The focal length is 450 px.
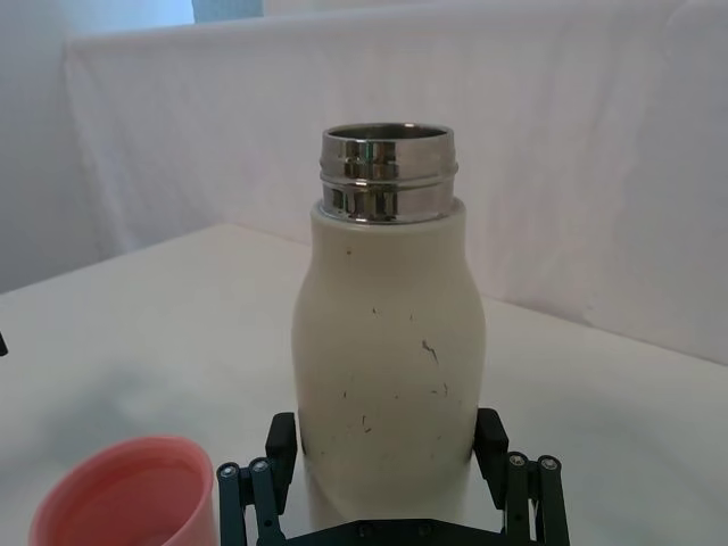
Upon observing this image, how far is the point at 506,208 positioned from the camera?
0.45 meters

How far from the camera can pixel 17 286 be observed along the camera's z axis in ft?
2.84

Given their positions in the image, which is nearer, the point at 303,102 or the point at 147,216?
the point at 303,102

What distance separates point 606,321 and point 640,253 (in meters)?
0.08

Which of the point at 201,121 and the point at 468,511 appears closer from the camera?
the point at 468,511

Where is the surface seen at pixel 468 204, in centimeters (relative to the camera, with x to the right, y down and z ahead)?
(10.7, -8.1, 47.8)

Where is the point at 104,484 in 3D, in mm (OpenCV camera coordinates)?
(-121, 94, 204)

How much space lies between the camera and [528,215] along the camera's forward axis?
0.44 metres

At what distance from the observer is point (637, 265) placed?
400 millimetres

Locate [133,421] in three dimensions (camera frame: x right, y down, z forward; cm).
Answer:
(-17.9, 10.8, 34.1)

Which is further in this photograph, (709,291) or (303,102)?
(303,102)

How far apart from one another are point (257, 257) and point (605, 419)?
472 millimetres

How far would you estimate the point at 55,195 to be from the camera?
0.87 m

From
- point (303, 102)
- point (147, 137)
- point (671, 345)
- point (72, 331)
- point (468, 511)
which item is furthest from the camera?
point (147, 137)

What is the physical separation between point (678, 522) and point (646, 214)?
0.784 ft

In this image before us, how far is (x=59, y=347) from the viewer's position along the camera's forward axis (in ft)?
1.43

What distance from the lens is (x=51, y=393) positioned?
37.2 cm

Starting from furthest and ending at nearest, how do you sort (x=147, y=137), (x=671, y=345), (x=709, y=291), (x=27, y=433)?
1. (x=147, y=137)
2. (x=671, y=345)
3. (x=709, y=291)
4. (x=27, y=433)

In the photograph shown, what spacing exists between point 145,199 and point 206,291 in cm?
44.8

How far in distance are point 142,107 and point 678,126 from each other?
0.77 metres

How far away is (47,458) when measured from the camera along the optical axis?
1.011ft

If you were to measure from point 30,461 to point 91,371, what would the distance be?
0.337 ft

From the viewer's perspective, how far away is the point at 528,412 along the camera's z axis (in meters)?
0.34
